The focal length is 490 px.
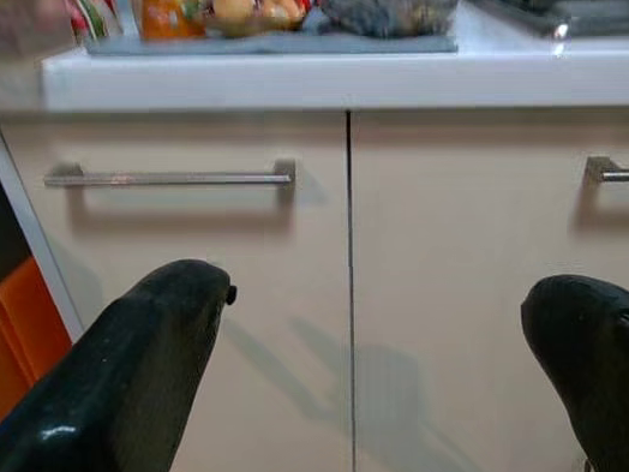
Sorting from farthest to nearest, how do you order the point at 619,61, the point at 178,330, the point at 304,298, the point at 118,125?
the point at 304,298 > the point at 118,125 > the point at 619,61 > the point at 178,330

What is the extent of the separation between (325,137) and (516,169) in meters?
0.150

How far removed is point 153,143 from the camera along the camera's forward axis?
398 mm

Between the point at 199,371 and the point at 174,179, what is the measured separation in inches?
12.75

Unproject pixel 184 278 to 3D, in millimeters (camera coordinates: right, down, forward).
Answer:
(-24, 8, 91)

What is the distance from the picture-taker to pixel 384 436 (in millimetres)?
558

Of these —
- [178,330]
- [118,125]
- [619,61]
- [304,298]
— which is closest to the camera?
[178,330]

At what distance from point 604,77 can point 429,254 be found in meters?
0.186

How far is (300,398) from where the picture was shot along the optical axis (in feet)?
1.773

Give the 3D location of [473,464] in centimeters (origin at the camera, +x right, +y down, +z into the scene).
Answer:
(18.9, 27.1, 56.4)

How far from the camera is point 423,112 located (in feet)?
1.178

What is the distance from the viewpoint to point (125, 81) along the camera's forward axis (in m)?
0.366

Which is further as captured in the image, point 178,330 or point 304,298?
point 304,298

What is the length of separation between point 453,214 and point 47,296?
416mm

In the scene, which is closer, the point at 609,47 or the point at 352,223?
the point at 609,47

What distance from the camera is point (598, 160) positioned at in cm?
35.3

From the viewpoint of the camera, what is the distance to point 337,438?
1.873 ft

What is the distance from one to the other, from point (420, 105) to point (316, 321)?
0.234 metres

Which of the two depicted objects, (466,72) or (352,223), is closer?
(466,72)

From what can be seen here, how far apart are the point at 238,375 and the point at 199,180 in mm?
240

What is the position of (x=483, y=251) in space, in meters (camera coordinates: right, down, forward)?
(0.145, 0.013, 0.410)

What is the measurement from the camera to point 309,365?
1.676ft

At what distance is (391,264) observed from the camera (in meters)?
0.431
